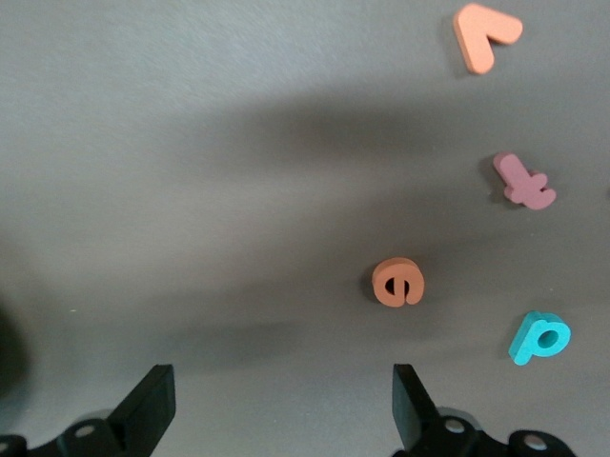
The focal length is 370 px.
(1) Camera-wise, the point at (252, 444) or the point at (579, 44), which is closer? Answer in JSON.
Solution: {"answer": "point at (579, 44)"}
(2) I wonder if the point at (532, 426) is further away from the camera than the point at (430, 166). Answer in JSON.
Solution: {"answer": true}
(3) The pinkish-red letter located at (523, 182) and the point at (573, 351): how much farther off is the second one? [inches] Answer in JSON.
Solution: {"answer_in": 1.8}
